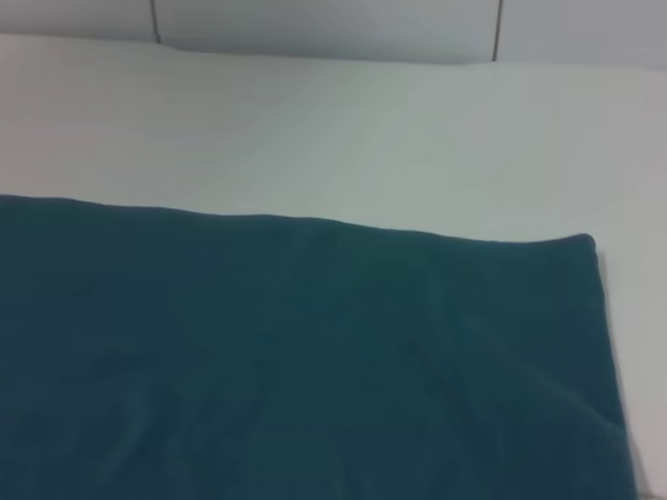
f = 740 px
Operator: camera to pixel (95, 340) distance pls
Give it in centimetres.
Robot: In this image, the depth of pixel (95, 340) is roughly 38.2 centimetres.
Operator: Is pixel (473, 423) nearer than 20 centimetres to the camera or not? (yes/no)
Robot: No.
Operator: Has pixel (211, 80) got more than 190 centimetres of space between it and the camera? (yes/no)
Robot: No.
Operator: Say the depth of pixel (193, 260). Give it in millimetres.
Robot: The z-distance from the camera to pixel (193, 260) is 451 millimetres.
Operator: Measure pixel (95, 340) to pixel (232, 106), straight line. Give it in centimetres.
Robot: A string stretched from pixel (95, 340) to pixel (232, 106) would measure 36.9 centimetres.
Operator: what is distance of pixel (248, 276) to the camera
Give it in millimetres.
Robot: The depth of pixel (248, 276) is 433 millimetres.
